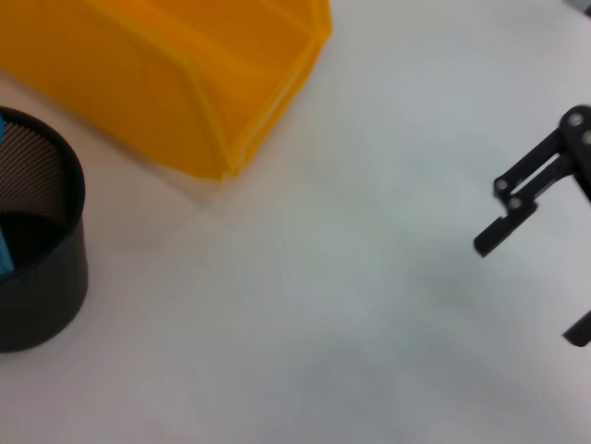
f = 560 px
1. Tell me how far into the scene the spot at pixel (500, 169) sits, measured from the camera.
Approx. 44.4 centimeters.
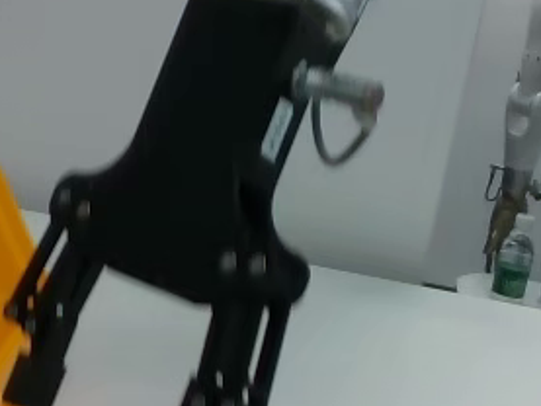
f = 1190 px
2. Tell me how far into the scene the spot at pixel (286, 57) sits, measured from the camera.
Approx. 36.6 centimeters.
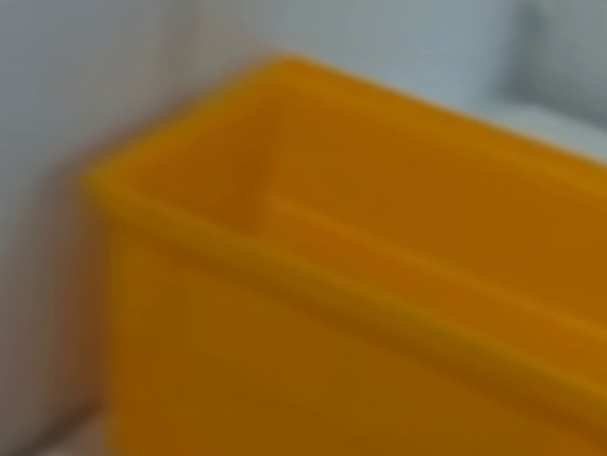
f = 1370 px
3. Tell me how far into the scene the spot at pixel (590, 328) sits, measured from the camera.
Approx. 51.5 centimeters.
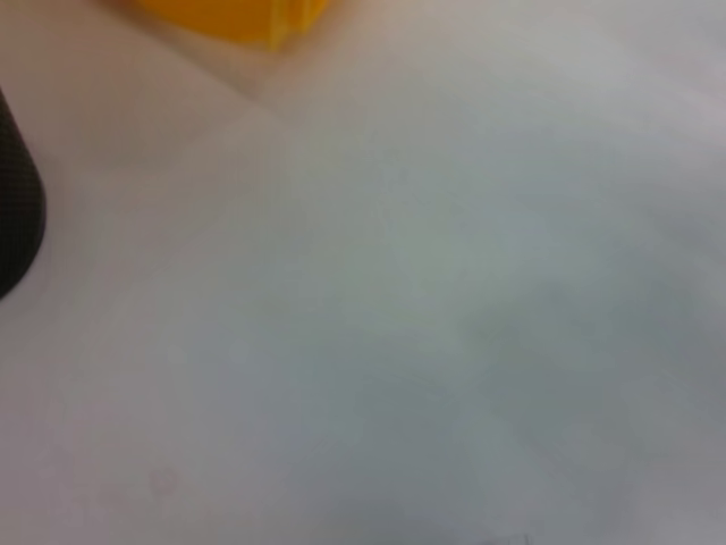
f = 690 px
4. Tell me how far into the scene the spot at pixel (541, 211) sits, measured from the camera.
Approx. 25.5 centimeters.
